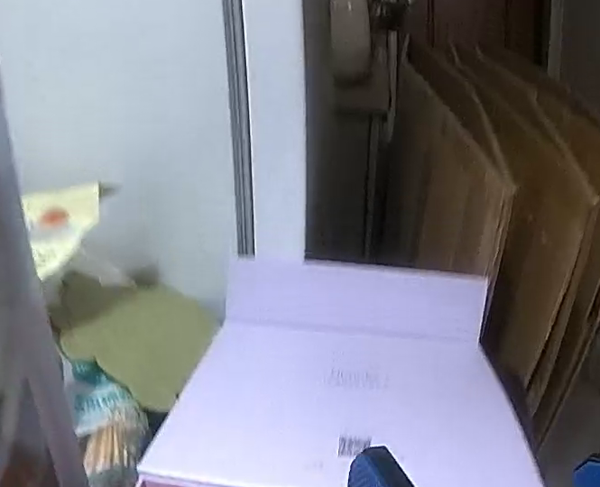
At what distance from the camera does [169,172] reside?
43.5 cm

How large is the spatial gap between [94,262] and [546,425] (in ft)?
1.974

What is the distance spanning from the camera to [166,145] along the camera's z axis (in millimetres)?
424

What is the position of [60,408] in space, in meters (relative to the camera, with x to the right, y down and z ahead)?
(-0.101, 0.071, 0.215)

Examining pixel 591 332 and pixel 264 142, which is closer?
pixel 264 142

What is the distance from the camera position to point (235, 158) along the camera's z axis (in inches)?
16.61

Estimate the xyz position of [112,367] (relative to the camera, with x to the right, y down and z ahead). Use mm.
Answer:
(-120, 80, 338)

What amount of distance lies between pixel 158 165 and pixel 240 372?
178mm

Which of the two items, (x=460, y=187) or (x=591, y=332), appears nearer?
(x=460, y=187)

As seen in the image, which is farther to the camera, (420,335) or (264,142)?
(420,335)

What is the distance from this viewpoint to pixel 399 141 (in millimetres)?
910

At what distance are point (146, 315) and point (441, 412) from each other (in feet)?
0.770

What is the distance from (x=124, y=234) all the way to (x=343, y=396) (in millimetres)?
243

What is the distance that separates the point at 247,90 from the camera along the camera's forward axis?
1.295 feet

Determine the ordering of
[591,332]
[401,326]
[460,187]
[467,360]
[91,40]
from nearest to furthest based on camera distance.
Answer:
[91,40] < [467,360] < [401,326] < [460,187] < [591,332]

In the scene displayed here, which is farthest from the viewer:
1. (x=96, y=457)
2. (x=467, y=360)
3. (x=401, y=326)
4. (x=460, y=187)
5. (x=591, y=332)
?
(x=591, y=332)

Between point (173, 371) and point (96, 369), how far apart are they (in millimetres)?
59

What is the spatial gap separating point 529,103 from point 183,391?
1.955 feet

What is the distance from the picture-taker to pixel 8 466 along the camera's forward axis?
0.178 m

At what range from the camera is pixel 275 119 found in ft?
1.323

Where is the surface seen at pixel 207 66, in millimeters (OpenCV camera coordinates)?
(-63, -131, 389)

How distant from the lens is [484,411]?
0.342 metres

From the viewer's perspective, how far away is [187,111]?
0.408m
